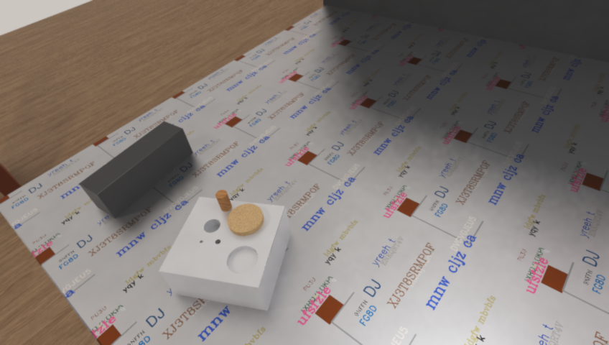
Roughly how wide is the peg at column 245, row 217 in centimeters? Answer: 4.8 cm.
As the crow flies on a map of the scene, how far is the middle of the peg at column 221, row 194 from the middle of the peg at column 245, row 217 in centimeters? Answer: 4.1 cm.
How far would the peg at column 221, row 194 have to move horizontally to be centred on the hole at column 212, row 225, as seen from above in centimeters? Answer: 3.4 cm.
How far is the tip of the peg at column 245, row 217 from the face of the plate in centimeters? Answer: 0.8 cm.
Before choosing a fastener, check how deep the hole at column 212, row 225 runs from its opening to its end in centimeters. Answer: 1.4 cm.
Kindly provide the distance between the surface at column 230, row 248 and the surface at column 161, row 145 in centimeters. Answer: 26.7 cm.
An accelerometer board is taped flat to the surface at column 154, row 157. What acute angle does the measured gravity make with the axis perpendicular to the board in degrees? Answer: 90°.
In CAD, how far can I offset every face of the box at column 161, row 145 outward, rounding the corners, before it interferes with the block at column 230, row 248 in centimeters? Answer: 14.8 cm.
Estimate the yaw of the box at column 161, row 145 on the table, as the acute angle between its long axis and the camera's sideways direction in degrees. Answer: 57°.
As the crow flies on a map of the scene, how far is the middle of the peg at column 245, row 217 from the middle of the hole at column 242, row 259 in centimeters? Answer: 5.8 cm.
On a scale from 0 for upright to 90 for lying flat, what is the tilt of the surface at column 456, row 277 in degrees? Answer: 90°.
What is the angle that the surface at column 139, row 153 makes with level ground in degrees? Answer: 0°.
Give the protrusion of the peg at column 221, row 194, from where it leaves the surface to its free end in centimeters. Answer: 2.8 cm.
